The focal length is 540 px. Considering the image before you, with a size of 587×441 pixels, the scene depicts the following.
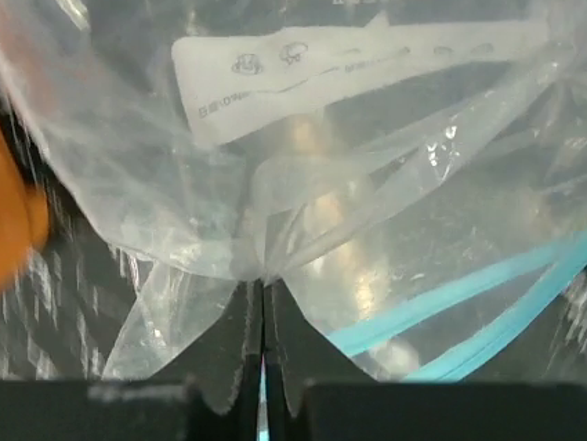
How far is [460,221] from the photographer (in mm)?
307

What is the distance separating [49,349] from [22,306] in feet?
0.149

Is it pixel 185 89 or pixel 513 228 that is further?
pixel 185 89

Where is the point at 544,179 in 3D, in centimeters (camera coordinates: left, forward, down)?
(-13.1, 28.6, -2.2)

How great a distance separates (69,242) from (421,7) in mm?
300

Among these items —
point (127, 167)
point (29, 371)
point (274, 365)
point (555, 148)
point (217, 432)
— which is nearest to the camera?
point (217, 432)

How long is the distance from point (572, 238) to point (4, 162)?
0.356 metres

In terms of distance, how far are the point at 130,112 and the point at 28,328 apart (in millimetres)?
252

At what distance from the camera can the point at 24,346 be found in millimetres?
485

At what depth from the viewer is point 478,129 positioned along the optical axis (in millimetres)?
279

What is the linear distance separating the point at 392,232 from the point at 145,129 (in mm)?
166

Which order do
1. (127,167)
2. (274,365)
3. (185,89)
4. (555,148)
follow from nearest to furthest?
(274,365) → (555,148) → (185,89) → (127,167)

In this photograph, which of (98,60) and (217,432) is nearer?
(217,432)

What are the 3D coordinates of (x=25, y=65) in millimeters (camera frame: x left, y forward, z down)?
(176, 344, -101)

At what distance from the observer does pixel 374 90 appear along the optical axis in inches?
11.42

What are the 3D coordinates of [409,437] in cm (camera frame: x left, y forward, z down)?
(-0.7, 3.2, 1.3)

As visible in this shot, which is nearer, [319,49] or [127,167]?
[319,49]

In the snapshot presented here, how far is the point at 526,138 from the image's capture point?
0.279 meters

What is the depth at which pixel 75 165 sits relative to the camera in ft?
1.208

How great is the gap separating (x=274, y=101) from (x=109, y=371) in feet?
0.942

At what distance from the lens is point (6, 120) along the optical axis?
373mm

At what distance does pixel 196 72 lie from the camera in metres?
0.314

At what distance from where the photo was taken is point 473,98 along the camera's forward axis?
27.6cm
